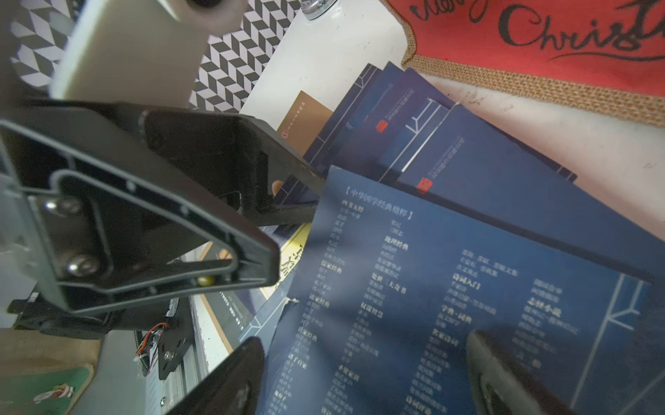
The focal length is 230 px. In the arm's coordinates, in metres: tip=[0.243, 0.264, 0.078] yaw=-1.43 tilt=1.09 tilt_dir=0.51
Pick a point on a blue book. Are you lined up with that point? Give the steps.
Blue book: pixel (409, 274)
Where the gripper would land if lowered straight down: (352, 346)
Offset right in the picture: about 0.029 m
Offset up in the picture: about 0.025 m
Picture right, in the arm's axes = (cos(yaw), sin(yaw)) = (cos(-1.43), sin(-1.43)) = (0.140, -0.990)
Picture up, in the arm's axes = (-sin(yaw), cos(yaw)) = (0.990, 0.140)
Move = offset right * picture right + offset up * picture up = 0.029 * (0.140, -0.990) + 0.025 * (0.990, 0.140) = (0.029, -0.025) m
Goal = tip + move = (0.243, 0.264) + (0.029, -0.025) = (0.272, 0.239) m
Length of the move = sqrt(0.029^2 + (-0.025)^2) = 0.038 m
Lined up (within 0.02 m)? 0.038 >= 0.02, so no
